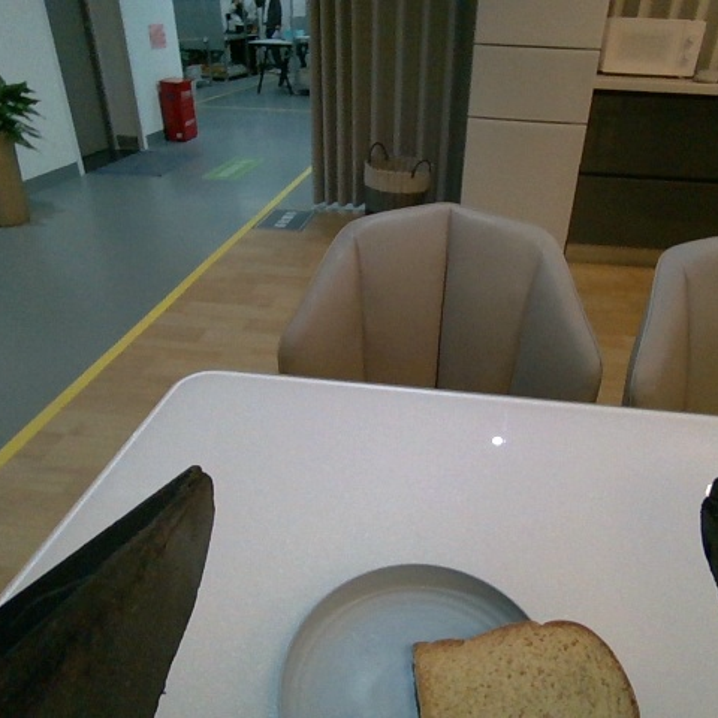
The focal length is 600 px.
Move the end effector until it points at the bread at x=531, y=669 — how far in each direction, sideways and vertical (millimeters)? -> Right 82 millimetres, down 316 millimetres.
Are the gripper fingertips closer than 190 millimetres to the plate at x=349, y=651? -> Nope.
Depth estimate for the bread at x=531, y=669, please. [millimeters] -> 410 millimetres.
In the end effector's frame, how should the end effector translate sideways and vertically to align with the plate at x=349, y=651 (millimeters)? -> Left 48 millimetres, down 349 millimetres.
